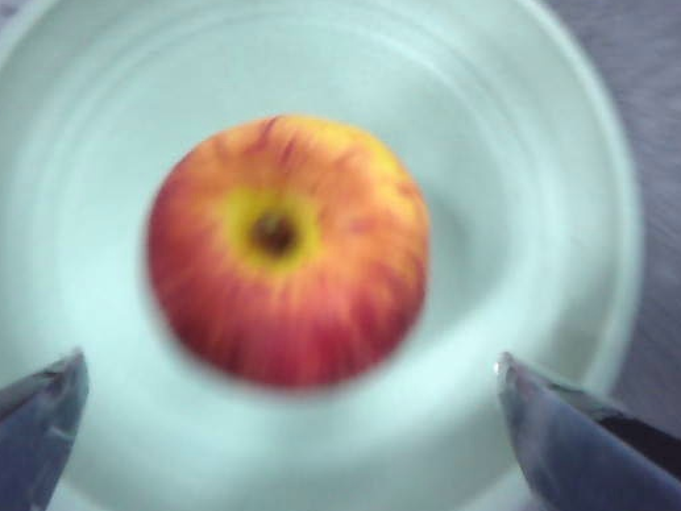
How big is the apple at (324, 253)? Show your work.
True size ≈ 6.1 cm
Opposite edges: (145, 241), (428, 261)
Size in the image = √((428 − 145)² + (261 − 241)²) = 284 px
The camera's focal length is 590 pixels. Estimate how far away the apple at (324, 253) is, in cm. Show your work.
Distance from the camera = focal length × true size ÷ size in the image = 590 × 6.1 ÷ 284 = 12.7 cm
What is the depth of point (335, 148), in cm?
12.1
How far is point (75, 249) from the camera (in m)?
0.197
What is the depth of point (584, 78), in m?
0.195
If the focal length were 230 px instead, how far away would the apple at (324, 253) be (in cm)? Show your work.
Distance from the camera = focal length × true size ÷ size in the image = 230 × 6.1 ÷ 284 = 4.9 cm
